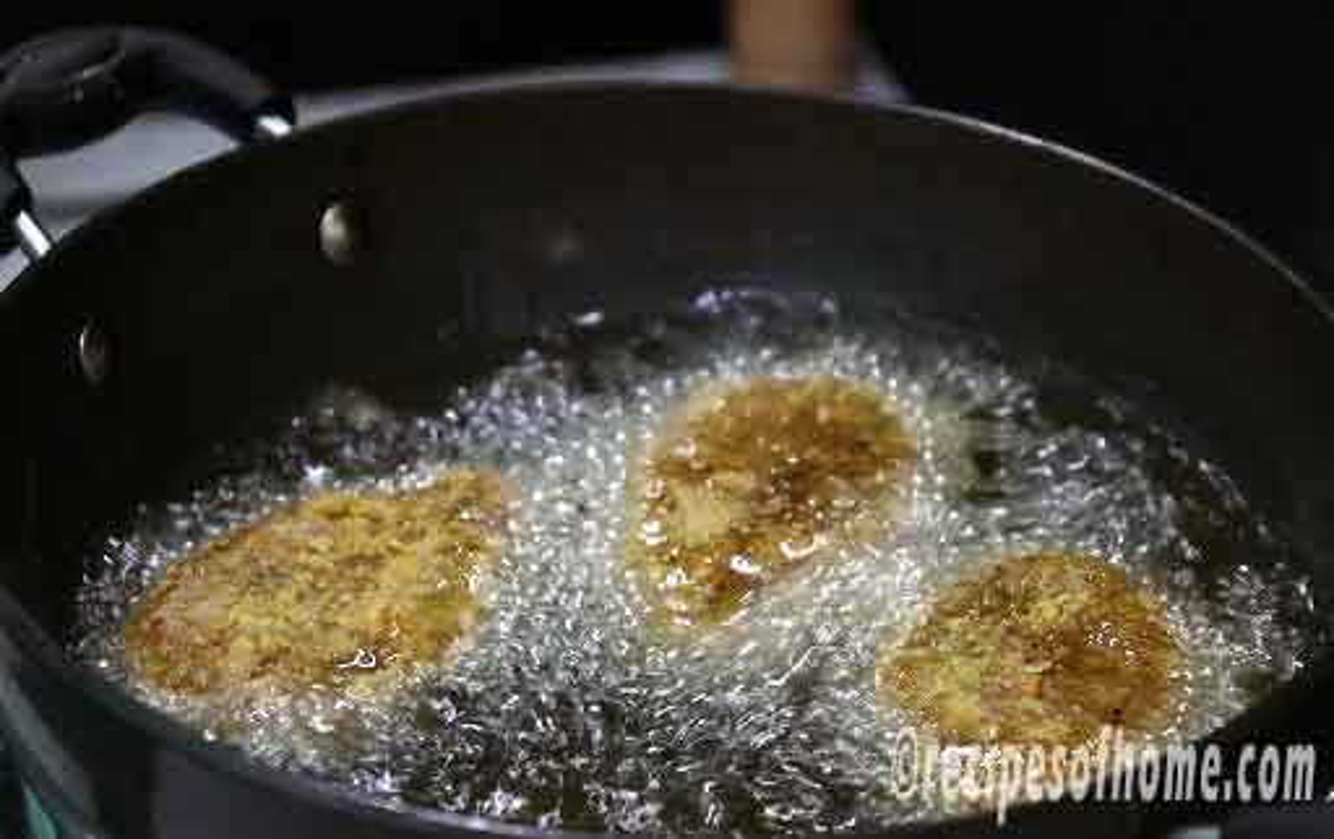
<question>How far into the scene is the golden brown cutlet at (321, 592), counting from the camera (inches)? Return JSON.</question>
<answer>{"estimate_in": 19}</answer>
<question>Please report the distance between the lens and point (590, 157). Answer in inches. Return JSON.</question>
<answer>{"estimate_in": 23}</answer>
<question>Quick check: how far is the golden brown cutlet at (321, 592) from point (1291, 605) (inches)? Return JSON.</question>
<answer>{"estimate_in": 7}</answer>
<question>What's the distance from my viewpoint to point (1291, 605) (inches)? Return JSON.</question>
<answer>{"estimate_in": 19}</answer>
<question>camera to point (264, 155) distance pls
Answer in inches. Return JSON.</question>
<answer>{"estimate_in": 21}</answer>
